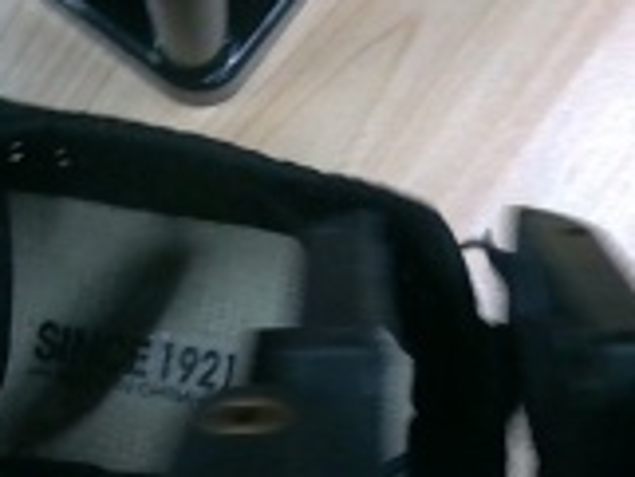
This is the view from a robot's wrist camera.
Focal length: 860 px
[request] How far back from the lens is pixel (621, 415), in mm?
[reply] 82 mm
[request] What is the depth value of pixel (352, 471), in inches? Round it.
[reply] 3 in
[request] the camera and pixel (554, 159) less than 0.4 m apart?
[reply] Yes
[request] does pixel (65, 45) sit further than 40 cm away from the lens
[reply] No
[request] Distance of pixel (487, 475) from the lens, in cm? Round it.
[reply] 11 cm
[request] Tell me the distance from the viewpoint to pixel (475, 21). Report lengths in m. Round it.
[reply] 0.23 m
